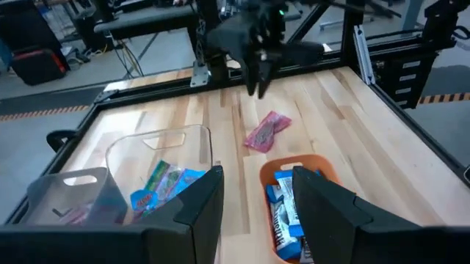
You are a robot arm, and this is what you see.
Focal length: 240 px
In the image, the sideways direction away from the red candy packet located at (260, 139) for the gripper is left.
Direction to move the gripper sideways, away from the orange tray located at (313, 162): left.
